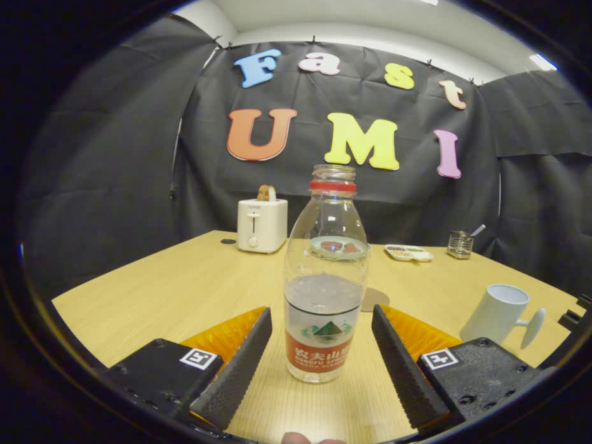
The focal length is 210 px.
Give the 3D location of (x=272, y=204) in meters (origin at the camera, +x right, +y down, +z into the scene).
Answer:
(-0.067, -0.055, 0.575)

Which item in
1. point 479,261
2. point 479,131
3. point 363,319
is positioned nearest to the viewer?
point 363,319

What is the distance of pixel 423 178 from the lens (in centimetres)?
81.9

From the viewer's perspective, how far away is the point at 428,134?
0.817 m

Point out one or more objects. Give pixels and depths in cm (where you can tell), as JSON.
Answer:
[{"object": "white cup", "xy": [498, 313]}, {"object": "white toaster", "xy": [261, 224], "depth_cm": 57.5}, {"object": "flat round coaster", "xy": [375, 298], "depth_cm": 32.8}, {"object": "clear plastic bottle", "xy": [324, 279]}, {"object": "metal holder", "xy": [460, 244], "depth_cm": 58.5}, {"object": "wooden table", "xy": [188, 291], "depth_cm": 33.1}]

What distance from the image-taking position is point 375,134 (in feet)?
2.741

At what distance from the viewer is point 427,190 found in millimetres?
822

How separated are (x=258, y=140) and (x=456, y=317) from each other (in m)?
0.967

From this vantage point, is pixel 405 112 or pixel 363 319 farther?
pixel 405 112

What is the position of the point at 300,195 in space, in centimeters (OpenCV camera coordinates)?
(1.8, -12.2, 84.8)

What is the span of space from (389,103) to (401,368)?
1.176 meters

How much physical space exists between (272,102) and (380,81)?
24.34 inches

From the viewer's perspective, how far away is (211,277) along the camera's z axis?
404 millimetres

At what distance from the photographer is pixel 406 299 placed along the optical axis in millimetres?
317

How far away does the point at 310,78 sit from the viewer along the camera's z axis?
844 millimetres

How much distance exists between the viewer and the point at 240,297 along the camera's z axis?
33.5cm

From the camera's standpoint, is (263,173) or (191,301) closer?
(191,301)

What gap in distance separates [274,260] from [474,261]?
2.271ft
